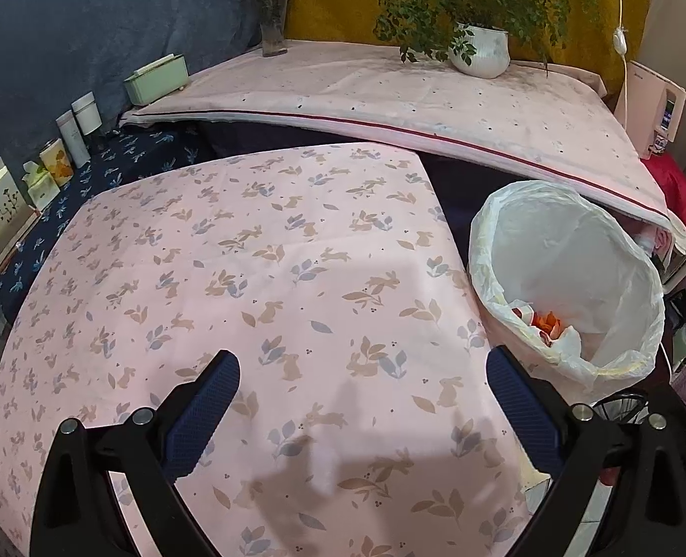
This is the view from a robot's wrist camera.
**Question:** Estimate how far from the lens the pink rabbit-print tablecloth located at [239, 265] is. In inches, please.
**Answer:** Approximately 12.1in

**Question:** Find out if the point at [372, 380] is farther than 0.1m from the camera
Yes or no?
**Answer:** Yes

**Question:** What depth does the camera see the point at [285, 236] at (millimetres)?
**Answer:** Approximately 328mm

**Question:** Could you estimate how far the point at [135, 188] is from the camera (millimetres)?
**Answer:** Approximately 462mm

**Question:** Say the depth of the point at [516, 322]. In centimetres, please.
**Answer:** Approximately 21.8cm

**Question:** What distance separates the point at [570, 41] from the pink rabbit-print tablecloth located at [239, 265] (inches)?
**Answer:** Approximately 41.4in

